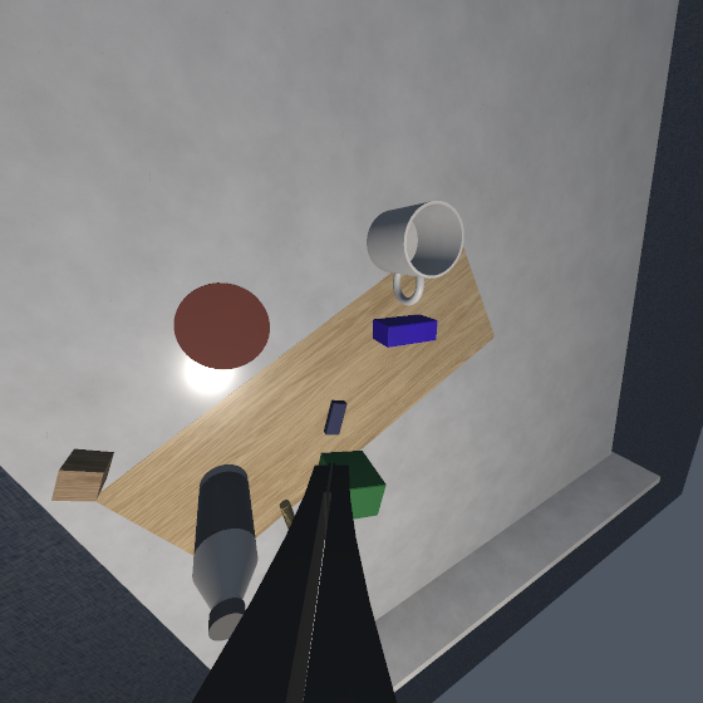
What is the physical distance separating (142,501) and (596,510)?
0.957 m

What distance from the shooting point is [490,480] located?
2.160 feet

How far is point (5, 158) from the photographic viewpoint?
24.5cm

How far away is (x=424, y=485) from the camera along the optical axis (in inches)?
22.73

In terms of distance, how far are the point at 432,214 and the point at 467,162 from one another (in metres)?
0.127

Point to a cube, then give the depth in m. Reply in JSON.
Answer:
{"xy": [82, 476], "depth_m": 0.306}

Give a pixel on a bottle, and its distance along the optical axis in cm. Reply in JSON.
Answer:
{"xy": [224, 546], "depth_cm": 29.2}

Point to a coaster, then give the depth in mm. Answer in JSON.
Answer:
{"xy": [221, 325], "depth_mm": 344}

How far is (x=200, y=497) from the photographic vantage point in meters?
0.367

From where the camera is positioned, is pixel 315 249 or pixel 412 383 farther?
pixel 412 383

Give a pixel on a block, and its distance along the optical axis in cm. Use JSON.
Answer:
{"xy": [404, 330], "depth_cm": 39.4}

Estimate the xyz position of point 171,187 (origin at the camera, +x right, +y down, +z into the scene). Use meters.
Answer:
(-0.175, -0.159, 0.292)

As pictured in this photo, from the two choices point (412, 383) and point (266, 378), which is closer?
point (266, 378)

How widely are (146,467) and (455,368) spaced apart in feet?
1.527

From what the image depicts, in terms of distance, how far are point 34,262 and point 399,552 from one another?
0.711m

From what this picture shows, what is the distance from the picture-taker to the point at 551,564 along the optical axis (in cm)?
66.8

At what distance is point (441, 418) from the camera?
53.8cm

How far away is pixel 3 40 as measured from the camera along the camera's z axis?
227mm

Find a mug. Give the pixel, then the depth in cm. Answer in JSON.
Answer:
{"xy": [424, 244], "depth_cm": 39.4}

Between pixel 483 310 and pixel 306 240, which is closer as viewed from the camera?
pixel 306 240

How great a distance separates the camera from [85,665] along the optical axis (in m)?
1.453

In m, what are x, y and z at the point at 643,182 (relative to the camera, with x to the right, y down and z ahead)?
(0.540, -0.313, 0.555)
